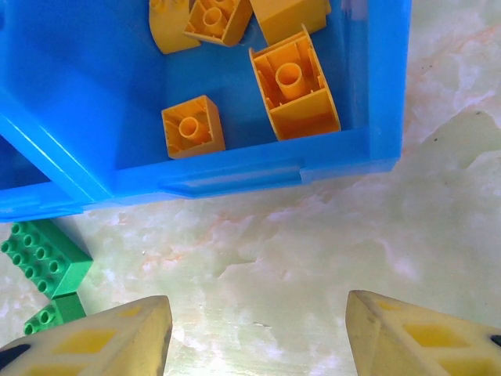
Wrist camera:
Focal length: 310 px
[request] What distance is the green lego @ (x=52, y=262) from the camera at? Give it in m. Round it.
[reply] 0.21 metres.
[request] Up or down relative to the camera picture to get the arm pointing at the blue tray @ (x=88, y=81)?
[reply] Up.
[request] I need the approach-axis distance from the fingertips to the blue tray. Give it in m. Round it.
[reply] 0.09 metres.
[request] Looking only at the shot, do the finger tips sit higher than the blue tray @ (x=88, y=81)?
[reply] No.
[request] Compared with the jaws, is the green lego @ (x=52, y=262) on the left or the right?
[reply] Left.
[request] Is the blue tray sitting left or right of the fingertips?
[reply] Left.
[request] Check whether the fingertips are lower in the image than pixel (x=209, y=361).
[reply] No.
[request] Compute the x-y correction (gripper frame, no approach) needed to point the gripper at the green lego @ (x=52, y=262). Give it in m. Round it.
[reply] Left: 0.14 metres; down: 0.06 metres.
